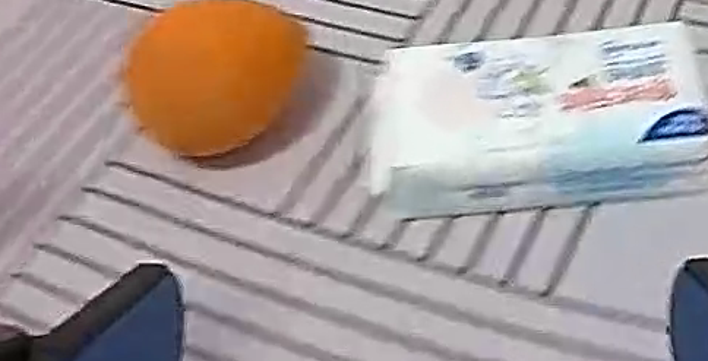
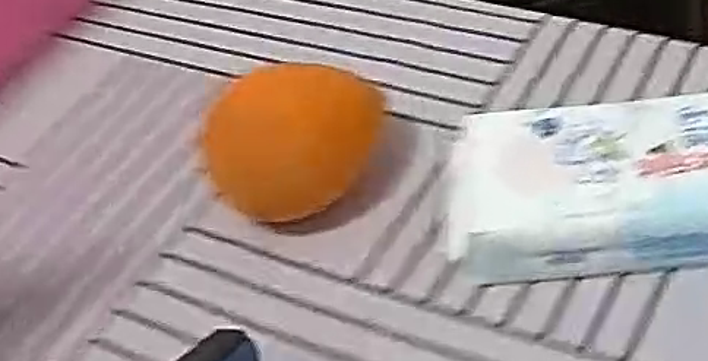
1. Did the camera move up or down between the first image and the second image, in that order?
up
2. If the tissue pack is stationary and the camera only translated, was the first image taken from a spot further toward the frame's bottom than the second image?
yes
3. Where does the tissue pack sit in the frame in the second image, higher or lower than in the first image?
lower
